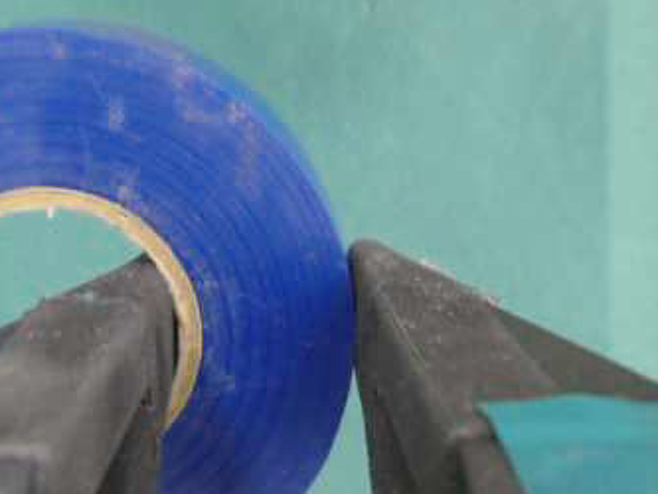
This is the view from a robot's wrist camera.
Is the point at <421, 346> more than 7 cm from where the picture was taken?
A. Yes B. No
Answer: A
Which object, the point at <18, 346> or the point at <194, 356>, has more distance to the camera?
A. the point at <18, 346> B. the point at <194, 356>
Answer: B
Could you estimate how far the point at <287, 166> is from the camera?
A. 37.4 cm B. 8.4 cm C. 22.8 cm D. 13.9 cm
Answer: D
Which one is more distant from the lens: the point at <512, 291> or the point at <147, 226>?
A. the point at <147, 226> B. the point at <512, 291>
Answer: B
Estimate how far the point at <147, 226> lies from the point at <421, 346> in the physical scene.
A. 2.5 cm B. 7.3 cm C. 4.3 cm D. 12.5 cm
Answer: C
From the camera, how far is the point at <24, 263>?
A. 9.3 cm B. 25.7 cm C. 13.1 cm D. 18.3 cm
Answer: B
